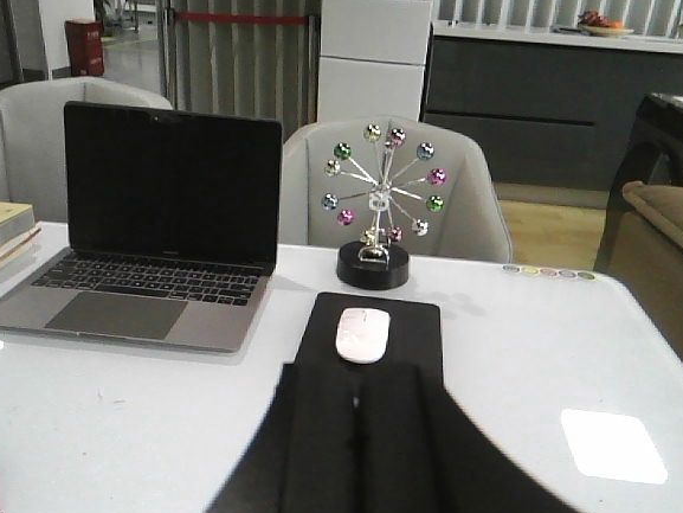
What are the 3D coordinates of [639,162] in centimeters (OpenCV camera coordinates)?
(104.2, -32.7, 204.0)

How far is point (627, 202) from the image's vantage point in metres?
1.70

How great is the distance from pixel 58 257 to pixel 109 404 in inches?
12.94

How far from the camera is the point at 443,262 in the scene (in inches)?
35.40

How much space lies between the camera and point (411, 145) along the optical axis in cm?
107.1

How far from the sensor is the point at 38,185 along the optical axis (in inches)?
47.12

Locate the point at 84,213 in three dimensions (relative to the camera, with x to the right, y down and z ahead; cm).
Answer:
(-36.4, -6.0, 83.3)

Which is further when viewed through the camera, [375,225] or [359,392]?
[375,225]

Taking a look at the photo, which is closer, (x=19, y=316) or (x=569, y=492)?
(x=569, y=492)

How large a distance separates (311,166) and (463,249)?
311mm

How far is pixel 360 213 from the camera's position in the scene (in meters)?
1.08

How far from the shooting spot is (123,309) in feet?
2.31

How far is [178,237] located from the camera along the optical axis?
2.734 feet

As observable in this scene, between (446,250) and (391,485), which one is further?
(446,250)

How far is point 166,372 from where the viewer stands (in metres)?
0.62

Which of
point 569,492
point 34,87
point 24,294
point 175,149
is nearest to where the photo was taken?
point 569,492

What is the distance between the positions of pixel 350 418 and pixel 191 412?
0.50 meters

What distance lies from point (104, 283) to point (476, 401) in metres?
0.48

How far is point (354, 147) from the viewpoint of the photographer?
108.0cm

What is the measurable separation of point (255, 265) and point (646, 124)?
5.876ft

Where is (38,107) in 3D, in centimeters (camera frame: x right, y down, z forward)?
(-60.4, -29.8, 117.6)

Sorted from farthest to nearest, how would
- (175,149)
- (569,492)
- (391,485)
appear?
1. (175,149)
2. (569,492)
3. (391,485)

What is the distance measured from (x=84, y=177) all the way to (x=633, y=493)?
0.75 meters
